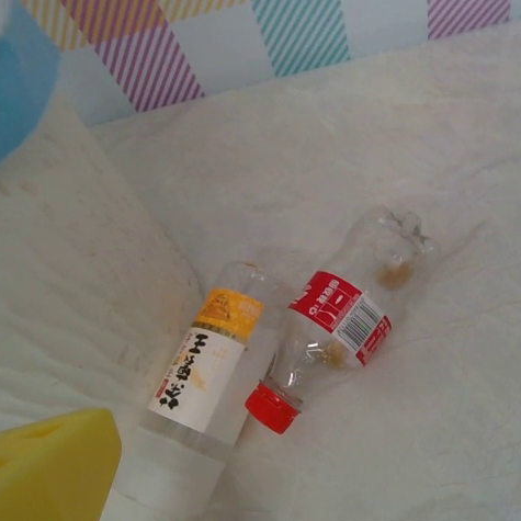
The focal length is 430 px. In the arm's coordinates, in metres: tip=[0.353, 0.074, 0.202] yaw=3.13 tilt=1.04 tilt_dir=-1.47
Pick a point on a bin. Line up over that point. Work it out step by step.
Bin: at (55, 252)
Going straight down, the gripper lands at: (391, 499)
Error right in the picture ≈ -0.126 m
Error up in the picture ≈ 0.085 m
Picture right, in the arm's axes = (cos(yaw), sin(yaw)) = (cos(3.13), sin(3.13)) = (-1.000, 0.012)
Picture up, in the arm's axes = (-sin(yaw), cos(yaw)) = (-0.012, -1.000)
Move = error right · picture right + error up · picture up = -0.126 · (-1.000, 0.012) + 0.085 · (-0.012, -1.000) = (0.125, -0.087) m
Goal = tip + move = (0.353, 0.074) + (0.125, -0.087) = (0.478, -0.013) m
Distance to move = √(0.125² + (-0.087)²) = 0.152 m
Lined up already (within 0.02 m)? 0.152 ≥ 0.02, so no
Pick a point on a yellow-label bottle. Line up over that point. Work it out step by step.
Yellow-label bottle: at (211, 367)
Going straight down, the gripper lands at: (391, 499)
Error right in the picture ≈ -0.095 m
Error up in the picture ≈ 0.065 m
Picture right, in the arm's axes = (cos(yaw), sin(yaw)) = (cos(3.13), sin(3.13)) = (-1.000, 0.012)
Picture up, in the arm's axes = (-sin(yaw), cos(yaw)) = (-0.012, -1.000)
Move = error right · picture right + error up · picture up = -0.095 · (-1.000, 0.012) + 0.065 · (-0.012, -1.000) = (0.094, -0.066) m
Goal = tip + move = (0.353, 0.074) + (0.094, -0.066) = (0.447, 0.008) m
Distance to move = √(0.094² + (-0.066)²) = 0.115 m
Lined up already (within 0.02 m)? 0.115 ≥ 0.02, so no
